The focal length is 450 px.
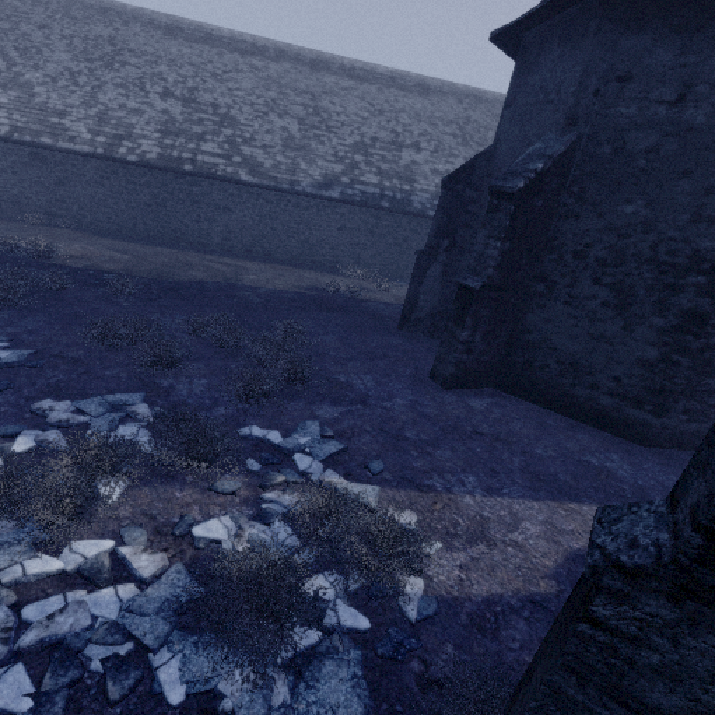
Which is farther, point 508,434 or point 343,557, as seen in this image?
point 508,434

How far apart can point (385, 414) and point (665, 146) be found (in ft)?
21.3

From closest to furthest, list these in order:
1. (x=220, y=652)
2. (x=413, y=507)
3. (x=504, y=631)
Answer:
(x=220, y=652), (x=504, y=631), (x=413, y=507)

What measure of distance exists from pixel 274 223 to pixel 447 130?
9.91 meters

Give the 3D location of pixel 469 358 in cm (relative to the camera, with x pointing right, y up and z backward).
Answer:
(230, -2, -944)

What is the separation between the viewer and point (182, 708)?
3189 mm

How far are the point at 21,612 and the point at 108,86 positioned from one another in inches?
810

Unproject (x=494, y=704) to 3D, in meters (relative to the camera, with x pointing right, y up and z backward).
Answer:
(0.98, -2.51, -3.30)

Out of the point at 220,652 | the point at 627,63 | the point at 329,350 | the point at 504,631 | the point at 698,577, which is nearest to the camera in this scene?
the point at 698,577

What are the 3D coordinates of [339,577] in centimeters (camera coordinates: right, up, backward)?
(-19, -219, -447)

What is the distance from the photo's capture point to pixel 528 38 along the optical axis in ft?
32.9

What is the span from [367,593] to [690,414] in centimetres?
757

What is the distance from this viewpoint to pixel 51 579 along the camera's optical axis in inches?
151

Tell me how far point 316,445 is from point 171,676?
11.4 ft

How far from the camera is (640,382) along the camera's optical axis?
8645mm

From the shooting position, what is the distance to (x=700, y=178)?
7.56 meters

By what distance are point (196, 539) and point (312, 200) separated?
16.0 metres

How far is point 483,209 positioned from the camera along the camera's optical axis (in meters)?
11.2

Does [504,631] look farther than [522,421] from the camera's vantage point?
No

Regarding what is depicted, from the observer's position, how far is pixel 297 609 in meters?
3.75

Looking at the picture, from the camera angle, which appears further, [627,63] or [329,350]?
[329,350]

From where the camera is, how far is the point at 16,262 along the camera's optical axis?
38.8ft

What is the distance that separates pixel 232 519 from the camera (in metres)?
4.86
